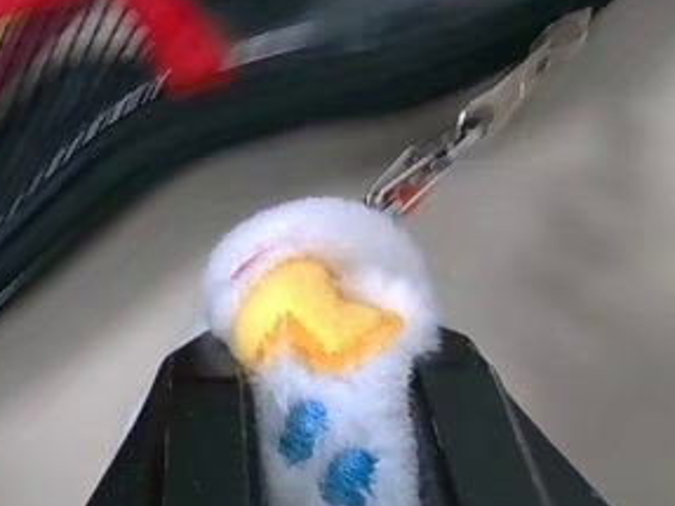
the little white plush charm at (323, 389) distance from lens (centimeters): 7.5
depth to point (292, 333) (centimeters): 7.9
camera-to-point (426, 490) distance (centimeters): 7.0
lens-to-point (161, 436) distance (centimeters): 7.3
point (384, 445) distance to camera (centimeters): 7.2
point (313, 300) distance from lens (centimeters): 8.2
